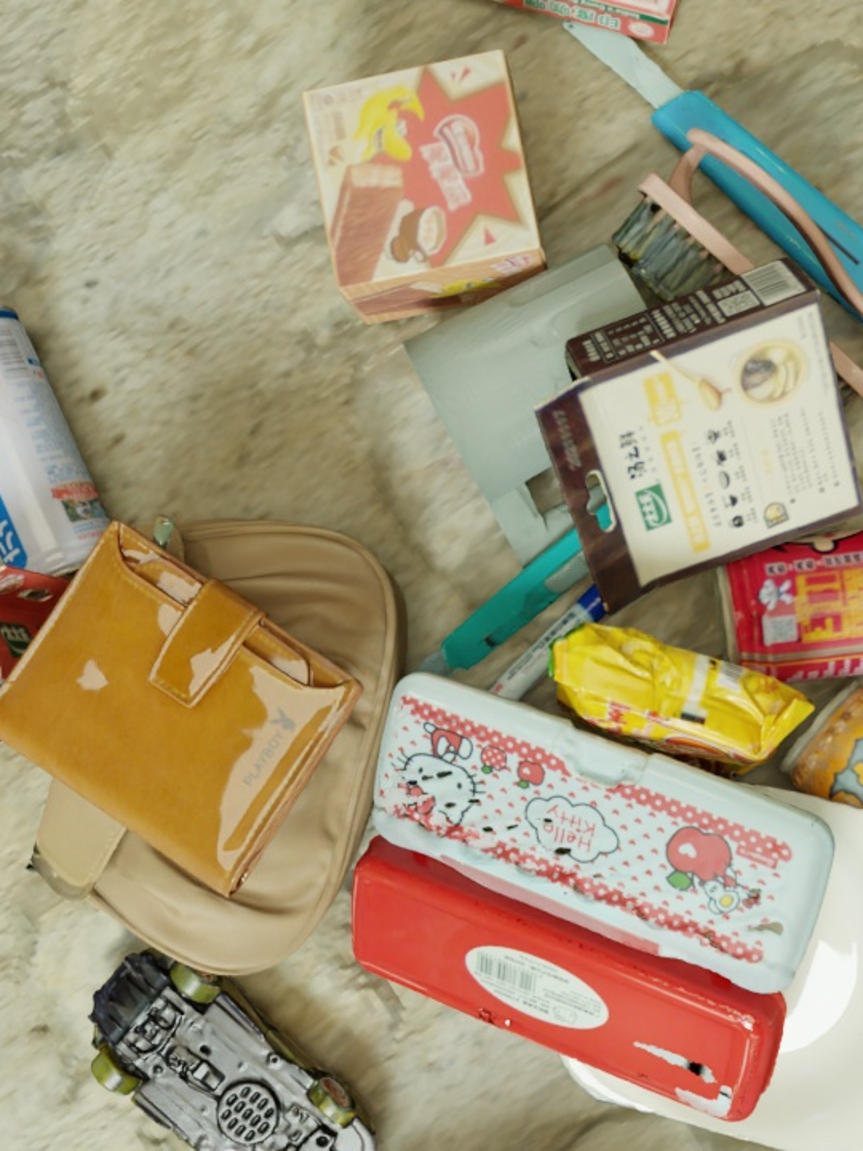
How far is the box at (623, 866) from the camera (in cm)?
62.8
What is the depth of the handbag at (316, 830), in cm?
66.7
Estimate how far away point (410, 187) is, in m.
0.643
